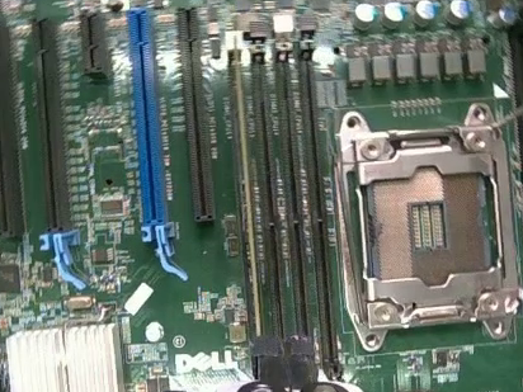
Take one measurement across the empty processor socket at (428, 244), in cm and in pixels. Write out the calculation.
True span: about 8.3 cm
Edge pixels: (418, 130), (436, 323)
Span in pixels = sqrt((436 - 418)^2 + (323 - 130)^2) = 194 px
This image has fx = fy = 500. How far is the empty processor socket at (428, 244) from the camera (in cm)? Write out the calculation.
Distance = focal length * true span / span in pixels = 500 * 8.3 / 194 = 21.4 cm
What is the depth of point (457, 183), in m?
0.21
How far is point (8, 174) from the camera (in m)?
0.21
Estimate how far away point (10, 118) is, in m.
0.21
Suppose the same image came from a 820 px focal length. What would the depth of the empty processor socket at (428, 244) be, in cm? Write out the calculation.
Distance = focal length * true span / span in pixels = 820 * 8.3 / 194 = 35.1 cm
